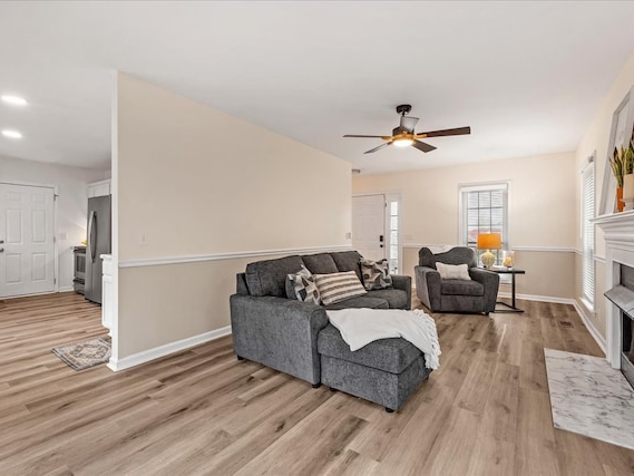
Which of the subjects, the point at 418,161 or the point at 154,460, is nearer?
the point at 154,460

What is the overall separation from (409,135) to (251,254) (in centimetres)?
232

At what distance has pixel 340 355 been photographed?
2457 millimetres

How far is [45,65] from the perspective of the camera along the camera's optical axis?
274 centimetres

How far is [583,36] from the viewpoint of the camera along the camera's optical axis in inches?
94.2

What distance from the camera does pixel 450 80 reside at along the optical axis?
3080mm

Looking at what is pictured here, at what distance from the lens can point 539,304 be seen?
5.54 meters

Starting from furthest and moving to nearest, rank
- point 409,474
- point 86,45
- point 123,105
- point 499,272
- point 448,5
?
point 499,272, point 123,105, point 86,45, point 448,5, point 409,474

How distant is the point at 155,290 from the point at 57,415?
121 cm

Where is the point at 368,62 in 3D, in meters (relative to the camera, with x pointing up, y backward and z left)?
(1.43, -2.76, -0.42)

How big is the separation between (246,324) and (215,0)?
96.3 inches

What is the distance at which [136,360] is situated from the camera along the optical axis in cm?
301

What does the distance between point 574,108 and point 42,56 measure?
514 centimetres

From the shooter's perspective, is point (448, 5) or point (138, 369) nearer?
point (448, 5)

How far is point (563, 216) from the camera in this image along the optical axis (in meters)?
5.69

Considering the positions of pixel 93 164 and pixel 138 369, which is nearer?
pixel 138 369

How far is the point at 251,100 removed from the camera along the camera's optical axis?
351cm

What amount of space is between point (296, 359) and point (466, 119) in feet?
11.2

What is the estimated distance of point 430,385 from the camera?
2663mm

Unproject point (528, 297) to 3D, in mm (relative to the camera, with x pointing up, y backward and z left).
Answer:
(-1032, -5955, -3692)

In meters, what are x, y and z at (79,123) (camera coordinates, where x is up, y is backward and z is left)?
(1.47, -4.19, 3.03)

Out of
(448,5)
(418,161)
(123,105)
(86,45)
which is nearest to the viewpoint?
(448,5)

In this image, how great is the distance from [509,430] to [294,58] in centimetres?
299
